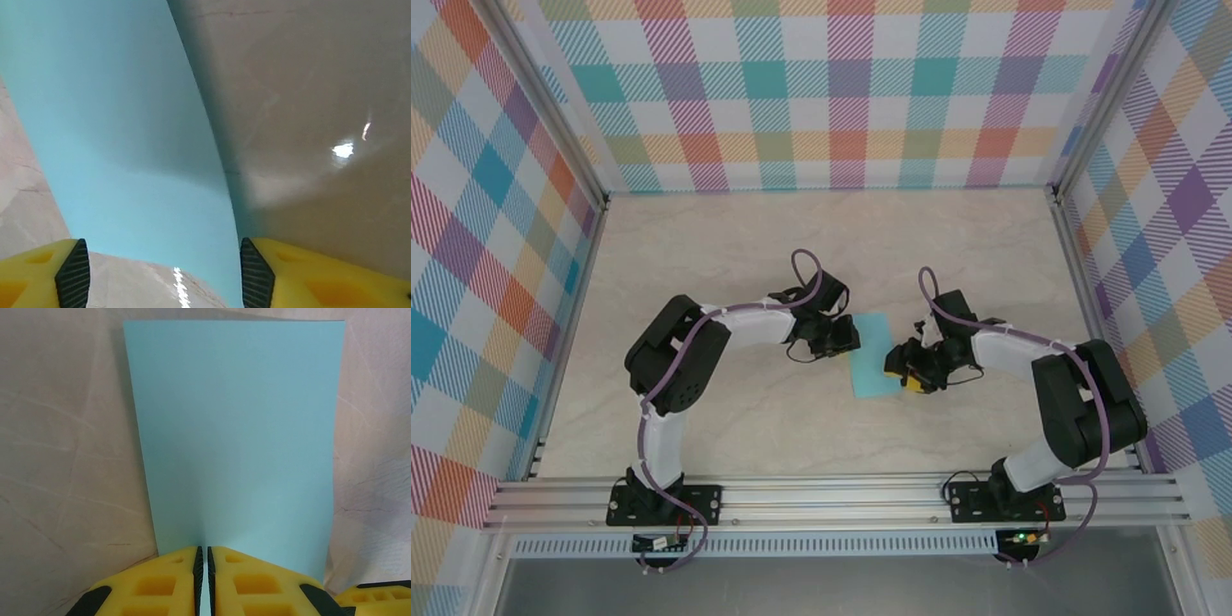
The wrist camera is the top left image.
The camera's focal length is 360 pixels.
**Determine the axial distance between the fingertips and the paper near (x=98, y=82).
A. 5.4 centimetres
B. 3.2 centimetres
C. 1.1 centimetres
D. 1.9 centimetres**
B. 3.2 centimetres

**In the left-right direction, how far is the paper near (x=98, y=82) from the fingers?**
1.9 centimetres left

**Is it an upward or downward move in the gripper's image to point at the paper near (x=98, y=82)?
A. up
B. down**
A. up

